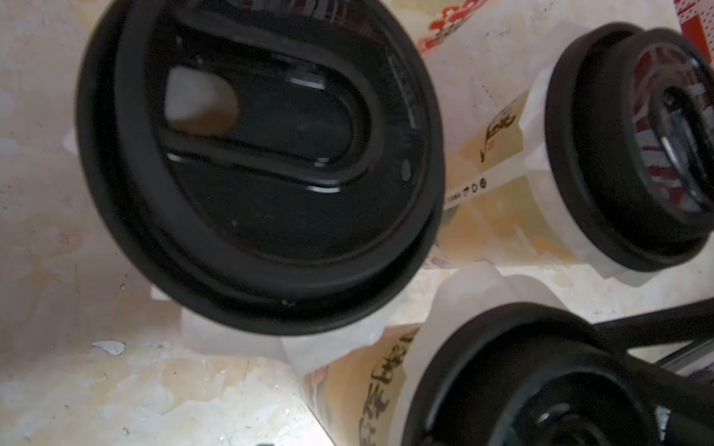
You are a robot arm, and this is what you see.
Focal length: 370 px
<question>Of the two, the point at (549, 192) and the point at (10, 288), which is closest to the camera?</question>
<answer>Should be the point at (549, 192).</answer>
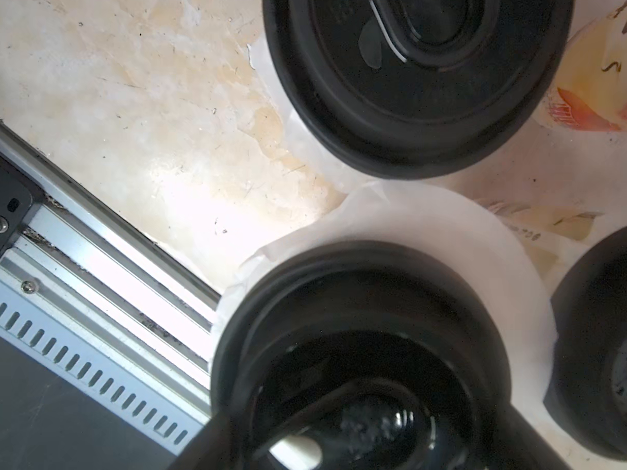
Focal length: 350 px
<question>Of the two, the point at (144, 7) and the point at (594, 333), which is closest to the camera?</question>
<answer>Should be the point at (594, 333).</answer>
